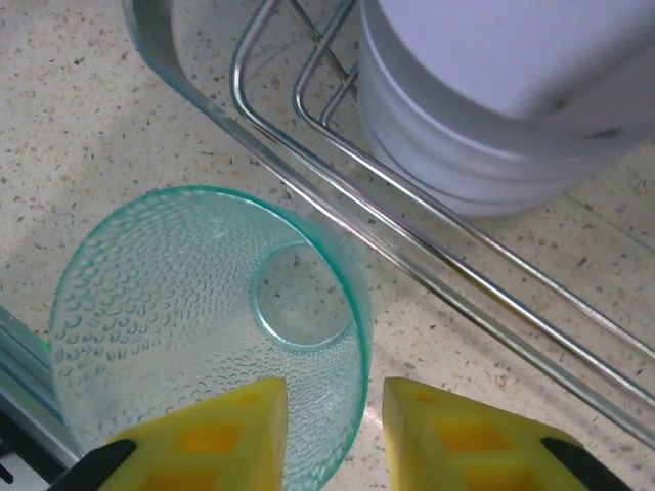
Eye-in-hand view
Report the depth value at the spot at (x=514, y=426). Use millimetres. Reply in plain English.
In camera coordinates, the spot at (x=514, y=426) has a depth of 66 mm.

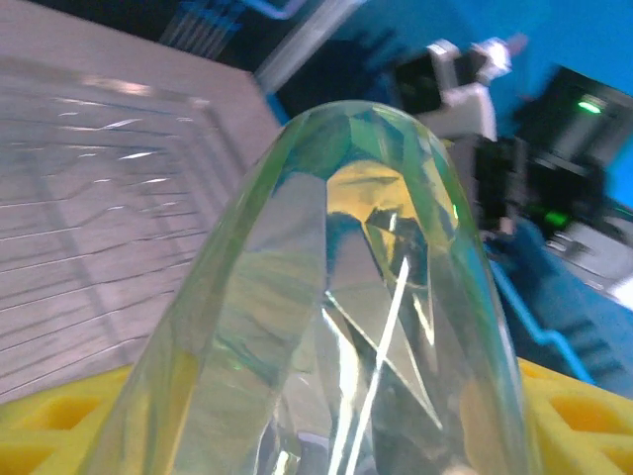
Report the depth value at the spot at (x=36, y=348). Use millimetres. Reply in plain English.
In camera coordinates, the spot at (x=36, y=348) has a depth of 315 mm.

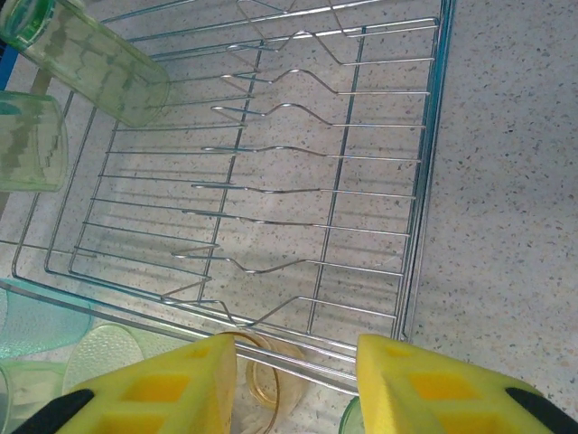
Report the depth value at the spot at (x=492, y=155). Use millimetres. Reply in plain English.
In camera coordinates, the spot at (x=492, y=155) has a depth of 277 mm.

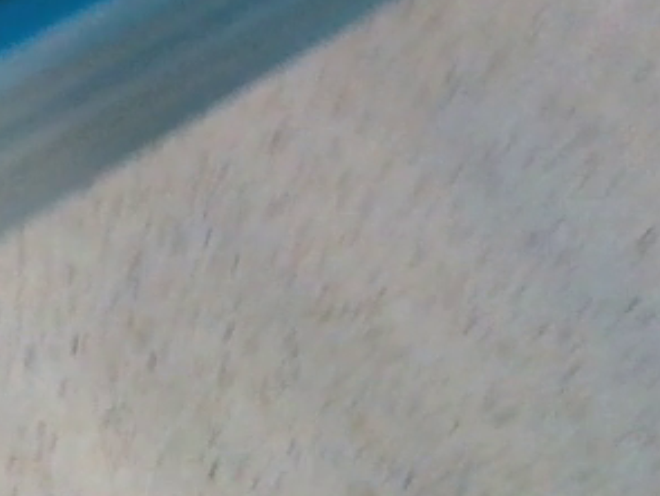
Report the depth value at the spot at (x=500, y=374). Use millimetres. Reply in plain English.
In camera coordinates, the spot at (x=500, y=374) has a depth of 279 mm.

